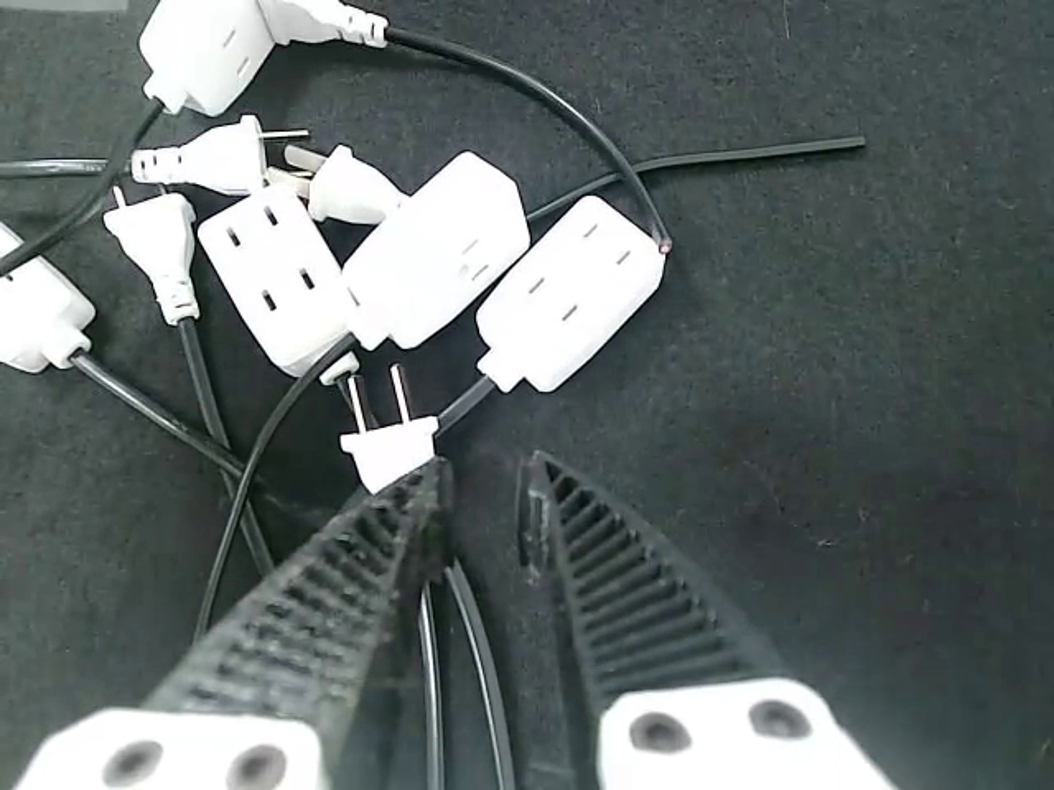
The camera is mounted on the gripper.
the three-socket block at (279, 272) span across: 3.0 centimeters
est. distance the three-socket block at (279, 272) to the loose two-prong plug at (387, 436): 5.7 centimeters
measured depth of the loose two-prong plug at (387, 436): 19.2 centimeters
